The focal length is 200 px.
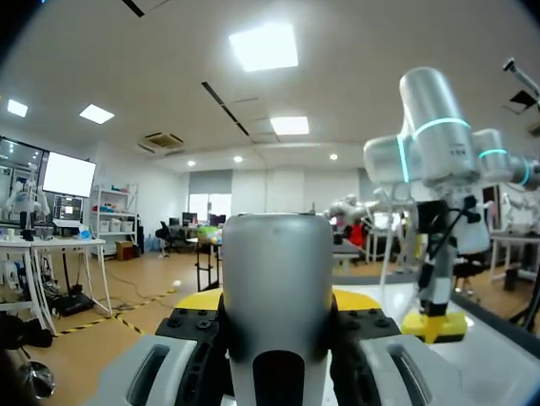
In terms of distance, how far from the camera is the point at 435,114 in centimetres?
18.3

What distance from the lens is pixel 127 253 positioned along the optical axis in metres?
3.41

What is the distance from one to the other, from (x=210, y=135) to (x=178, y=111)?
105.6 centimetres

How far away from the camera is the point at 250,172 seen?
532.7cm

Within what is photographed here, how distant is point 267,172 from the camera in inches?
206.29

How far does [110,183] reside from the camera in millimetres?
3558

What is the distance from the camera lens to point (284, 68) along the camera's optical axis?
1890 mm

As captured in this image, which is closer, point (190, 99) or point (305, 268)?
point (305, 268)

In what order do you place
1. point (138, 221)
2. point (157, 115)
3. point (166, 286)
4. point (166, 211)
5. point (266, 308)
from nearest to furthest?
point (266, 308) → point (166, 286) → point (157, 115) → point (138, 221) → point (166, 211)

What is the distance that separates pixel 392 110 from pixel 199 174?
16.691ft

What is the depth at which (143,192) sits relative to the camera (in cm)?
446.5

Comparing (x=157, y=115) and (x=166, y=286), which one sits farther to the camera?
(x=157, y=115)

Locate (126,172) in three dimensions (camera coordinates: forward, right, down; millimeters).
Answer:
(3952, -3502, -748)

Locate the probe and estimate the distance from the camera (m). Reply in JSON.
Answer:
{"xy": [277, 301], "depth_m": 0.076}

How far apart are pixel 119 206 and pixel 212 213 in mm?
2560

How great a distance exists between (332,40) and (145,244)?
5524 millimetres

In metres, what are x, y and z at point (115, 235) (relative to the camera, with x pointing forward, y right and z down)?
(3.521, -3.486, 0.724)

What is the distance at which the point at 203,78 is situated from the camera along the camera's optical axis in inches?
79.00
